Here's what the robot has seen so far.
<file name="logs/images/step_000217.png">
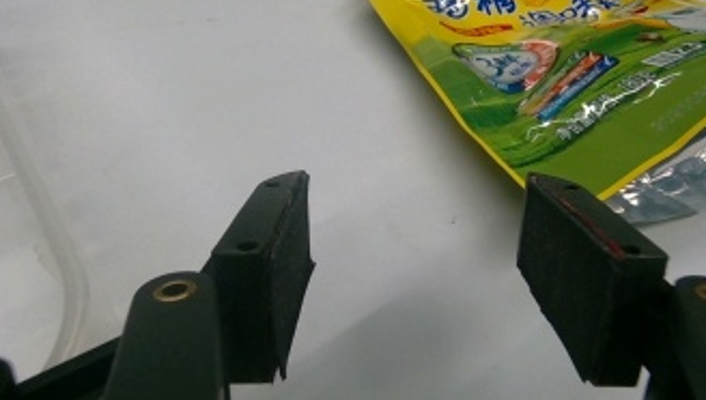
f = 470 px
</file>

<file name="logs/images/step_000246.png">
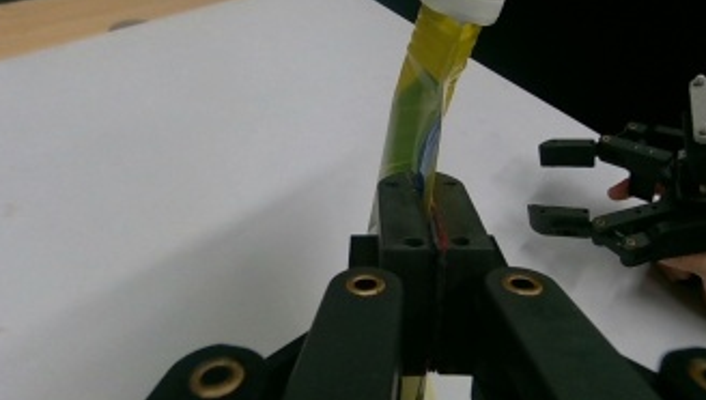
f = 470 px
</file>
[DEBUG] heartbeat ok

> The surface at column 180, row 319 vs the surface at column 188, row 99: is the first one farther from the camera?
No.
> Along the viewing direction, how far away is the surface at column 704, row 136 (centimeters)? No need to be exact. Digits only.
25
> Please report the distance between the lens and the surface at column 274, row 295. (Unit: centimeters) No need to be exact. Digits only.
26
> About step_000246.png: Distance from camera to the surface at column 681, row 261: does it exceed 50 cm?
No.
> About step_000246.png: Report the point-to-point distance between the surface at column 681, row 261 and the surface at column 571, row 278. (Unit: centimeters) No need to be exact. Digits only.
7
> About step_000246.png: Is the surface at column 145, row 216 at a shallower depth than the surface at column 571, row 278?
Yes.
